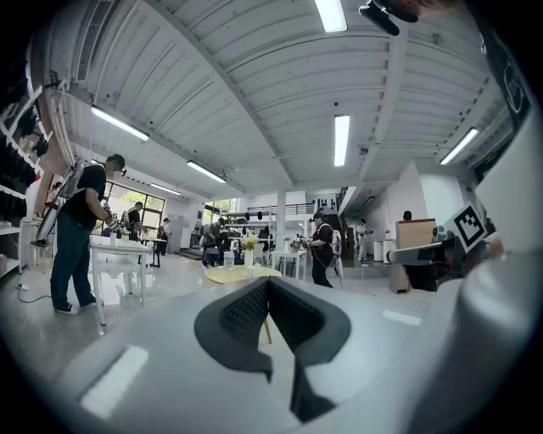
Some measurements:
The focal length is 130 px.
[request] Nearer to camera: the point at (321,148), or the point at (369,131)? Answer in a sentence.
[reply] When the point at (321,148) and the point at (369,131) are compared by distance to the camera, the closer is the point at (369,131).
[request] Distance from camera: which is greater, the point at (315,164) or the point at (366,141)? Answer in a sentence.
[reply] Measured from the camera, the farther of the point at (315,164) and the point at (366,141) is the point at (315,164).
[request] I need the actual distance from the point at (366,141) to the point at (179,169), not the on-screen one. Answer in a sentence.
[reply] The distance of the point at (366,141) from the point at (179,169) is about 4.83 m.
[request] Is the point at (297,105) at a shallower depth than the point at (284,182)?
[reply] yes
